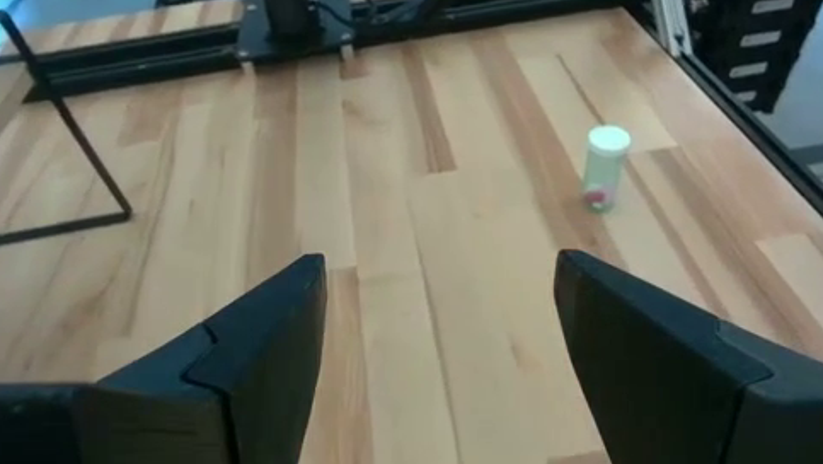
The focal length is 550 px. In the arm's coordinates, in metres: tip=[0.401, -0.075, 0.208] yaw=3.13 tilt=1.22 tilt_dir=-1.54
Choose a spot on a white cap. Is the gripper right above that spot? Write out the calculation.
White cap: at (609, 139)
Where the gripper would land: below the image
Offset right in the image ~ 0.121 m
Offset up in the image ~ 0.226 m
Image right, in the arm's axes = (cos(yaw), sin(yaw)) = (cos(3.13), sin(3.13)) = (-1.000, 0.012)
Image up, in the arm's axes = (-sin(yaw), cos(yaw)) = (-0.012, -1.000)
Move = offset right * image right + offset up * image up = 0.121 * (-1.000, 0.012) + 0.226 * (-0.012, -1.000) = (-0.124, -0.225) m
New position = tip + move = (0.401, -0.075) + (-0.124, -0.225) = (0.277, -0.300) m
Distance to move = sqrt((-0.124)**2 + (-0.225)**2) = 0.257 m
Lined up (within 0.02 m)? 0.257 >= 0.02, so no
